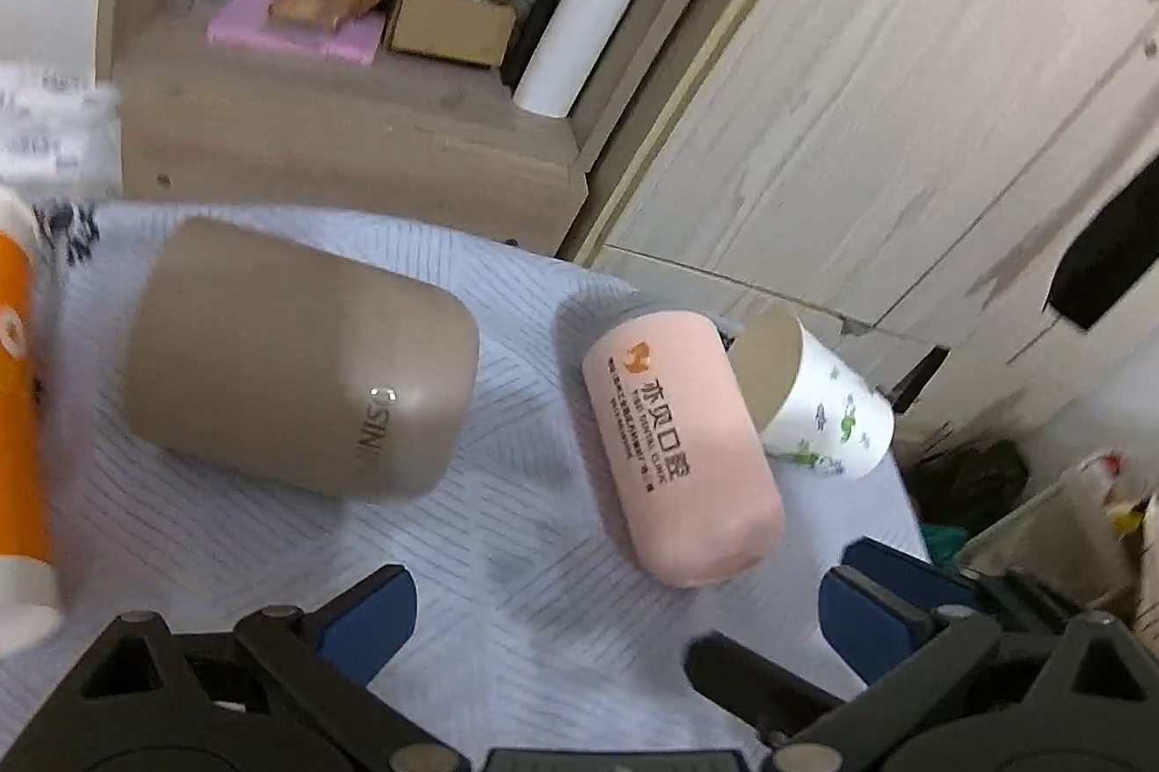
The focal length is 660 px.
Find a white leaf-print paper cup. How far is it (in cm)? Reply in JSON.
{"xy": [814, 414], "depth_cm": 28.8}
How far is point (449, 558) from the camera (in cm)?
21.8
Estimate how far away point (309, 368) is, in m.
0.162
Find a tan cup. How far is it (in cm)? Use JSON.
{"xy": [275, 359], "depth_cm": 15.8}
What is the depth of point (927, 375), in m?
0.874
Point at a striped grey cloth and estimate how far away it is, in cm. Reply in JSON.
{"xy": [542, 639], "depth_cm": 21.6}
